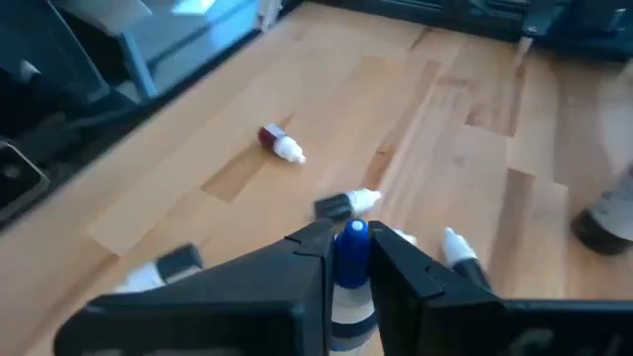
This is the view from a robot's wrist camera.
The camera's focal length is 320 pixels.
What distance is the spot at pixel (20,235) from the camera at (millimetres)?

227 millimeters

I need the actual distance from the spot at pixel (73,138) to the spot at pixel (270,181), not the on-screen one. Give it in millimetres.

172 millimeters

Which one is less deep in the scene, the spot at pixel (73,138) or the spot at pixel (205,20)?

the spot at pixel (73,138)

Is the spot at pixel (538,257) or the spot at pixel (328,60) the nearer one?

the spot at pixel (538,257)

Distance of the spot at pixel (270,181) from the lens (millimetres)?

257 millimeters

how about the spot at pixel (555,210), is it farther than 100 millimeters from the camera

yes

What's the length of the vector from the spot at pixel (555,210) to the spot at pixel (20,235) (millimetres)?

390 millimeters

